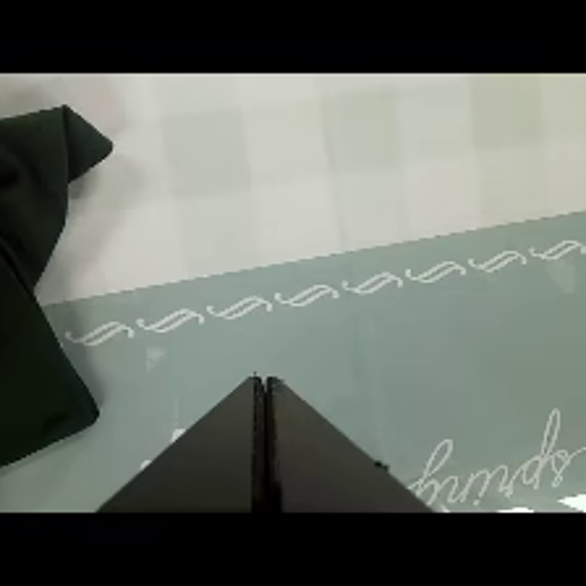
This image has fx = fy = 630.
- 20 inches: is the surface at 134,124 farther than that from the camera?
- no
- Tell me the distance from the viewpoint to the surface at 425,349. (in inches)
- around 12.9 inches
- nearer the camera? the surface at 24,289 or the surface at 357,419
- the surface at 24,289
